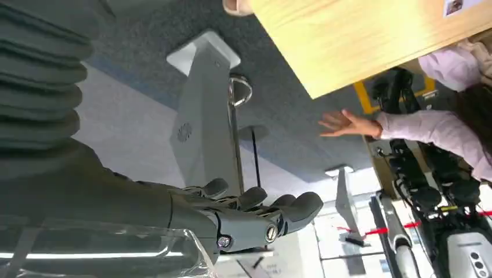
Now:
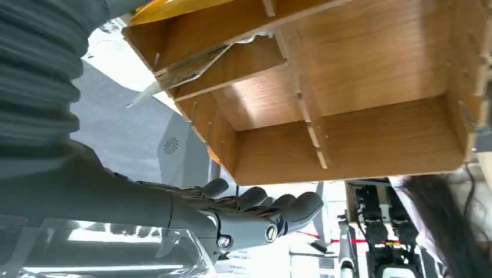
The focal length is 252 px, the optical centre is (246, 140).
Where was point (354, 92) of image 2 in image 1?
out of view
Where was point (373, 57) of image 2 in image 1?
out of view
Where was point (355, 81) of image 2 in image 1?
out of view
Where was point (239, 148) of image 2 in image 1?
out of view
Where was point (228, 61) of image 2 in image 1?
out of view
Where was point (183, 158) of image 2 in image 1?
[200, 141]
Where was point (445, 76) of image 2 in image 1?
out of view
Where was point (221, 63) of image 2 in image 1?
out of view
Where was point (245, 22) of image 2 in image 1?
out of view
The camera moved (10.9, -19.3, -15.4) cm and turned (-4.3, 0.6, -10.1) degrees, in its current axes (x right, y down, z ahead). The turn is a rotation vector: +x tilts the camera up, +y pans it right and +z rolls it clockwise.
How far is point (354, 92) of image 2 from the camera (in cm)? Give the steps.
In image 1: out of view, so can't triangulate
Estimated depth: about 21.3 cm
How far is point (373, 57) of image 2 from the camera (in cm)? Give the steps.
In image 1: out of view, so can't triangulate
Estimated depth: about 18.8 cm
